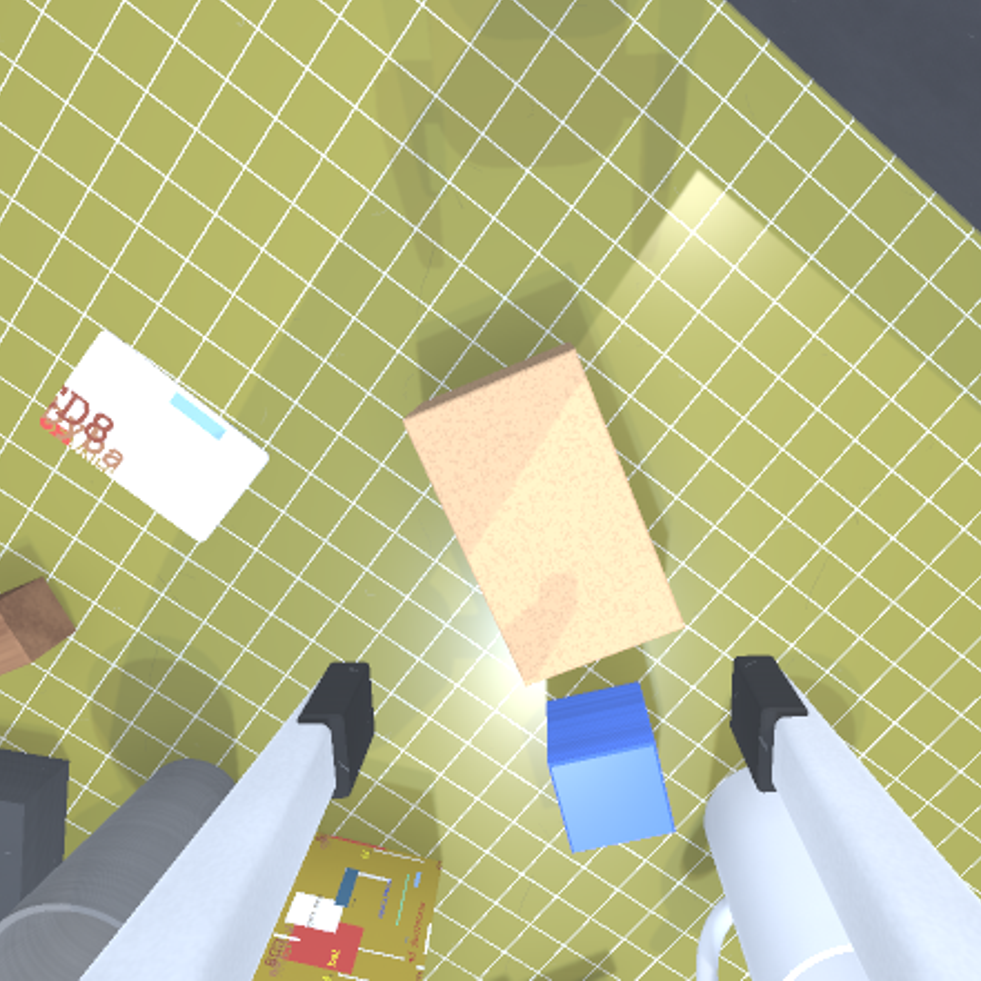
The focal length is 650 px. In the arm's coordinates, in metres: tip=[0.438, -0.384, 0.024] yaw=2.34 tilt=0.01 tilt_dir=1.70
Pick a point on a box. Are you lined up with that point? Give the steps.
Box: pixel (543, 514)
Going straight down, the gripper lands at: (545, 508)
Gap right in the picture ≈ -0.001 m
Gap up in the picture ≈ -0.002 m
Picture right, in the arm's axes = (cos(yaw), sin(yaw)) = (cos(2.34), sin(2.34)) = (-0.696, 0.718)
Picture up, in the arm's axes = (-sin(yaw), cos(yaw)) = (-0.718, -0.696)
Move = gap right · picture right + gap up · picture up = -0.001 · (-0.696, 0.718) + (-0.002) · (-0.718, -0.696) = (0.002, 0.001) m
New position = tip + move = (0.438, -0.384) + (0.002, 0.001) = (0.440, -0.383) m
Distance to move = √(0.002² + 0.001²) = 0.002 m
Lined up (within 0.02 m)? 0.002 < 0.02, so yes
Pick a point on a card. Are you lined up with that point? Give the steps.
Card: pixel (154, 437)
Going straight down, the gripper lands at: (545, 508)
Gap right in the picture ≈ -0.170 m
Gap up in the picture ≈ 0.023 m
Picture right, in the arm's axes = (cos(yaw), sin(yaw)) = (cos(2.34), sin(2.34)) = (-0.696, 0.718)
Picture up, in the arm's axes = (-sin(yaw), cos(yaw)) = (-0.718, -0.696)
Move = gap right · picture right + gap up · picture up = -0.170 · (-0.696, 0.718) + 0.023 · (-0.718, -0.696) = (0.102, -0.138) m
New position = tip + move = (0.438, -0.384) + (0.102, -0.138) = (0.540, -0.522) m
Distance to move = √(0.102² + (-0.138)²) = 0.172 m
Lined up (within 0.02 m)? 0.172 ≥ 0.02, so no
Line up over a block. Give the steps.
Block: pixel (5, 630)
Going straight down, the gripper lands at: (545, 508)
Gap right in the picture ≈ -0.228 m
Gap up in the picture ≈ -0.054 m
Picture right, in the arm's axes = (cos(yaw), sin(yaw)) = (cos(2.34), sin(2.34)) = (-0.696, 0.718)
Picture up, in the arm's axes = (-sin(yaw), cos(yaw)) = (-0.718, -0.696)
Move = gap right · picture right + gap up · picture up = -0.228 · (-0.696, 0.718) + (-0.054) · (-0.718, -0.696) = (0.197, -0.126) m
New position = tip + move = (0.438, -0.384) + (0.197, -0.126) = (0.635, -0.510) m
Distance to move = √(0.197² + (-0.126)²) = 0.234 m
Lined up before the move (within 0.02 m)? 0.234 ≥ 0.02, so no
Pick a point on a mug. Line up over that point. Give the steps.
Mug: pixel (768, 893)
Going straight down, the gripper lands at: (545, 508)
Gap right in the picture ≈ 0.087 m
Gap up in the picture ≈ -0.158 m
Picture right, in the arm's axes = (cos(yaw), sin(yaw)) = (cos(2.34), sin(2.34)) = (-0.696, 0.718)
Picture up, in the arm's axes = (-sin(yaw), cos(yaw)) = (-0.718, -0.696)
Move = gap right · picture right + gap up · picture up = 0.087 · (-0.696, 0.718) + (-0.158) · (-0.718, -0.696) = (0.053, 0.172) m
New position = tip + move = (0.438, -0.384) + (0.053, 0.172) = (0.491, -0.212) m
Distance to move = √(0.053² + 0.172²) = 0.180 m
Lined up before the move (within 0.02 m)? 0.180 ≥ 0.02, so no
